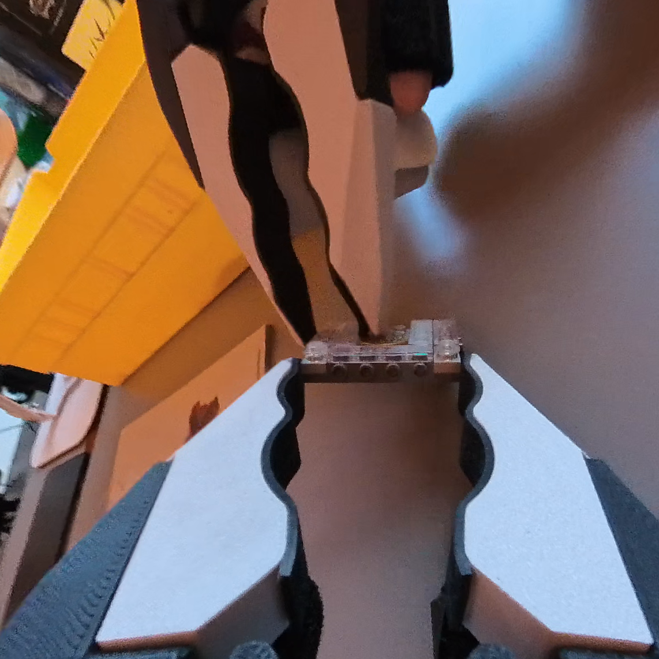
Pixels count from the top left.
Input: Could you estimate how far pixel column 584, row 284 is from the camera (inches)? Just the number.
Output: 5.4
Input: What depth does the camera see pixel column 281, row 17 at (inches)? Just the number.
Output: 5.6
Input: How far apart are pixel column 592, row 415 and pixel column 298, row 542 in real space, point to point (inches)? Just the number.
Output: 3.6
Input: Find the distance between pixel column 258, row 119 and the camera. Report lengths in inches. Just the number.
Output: 6.8
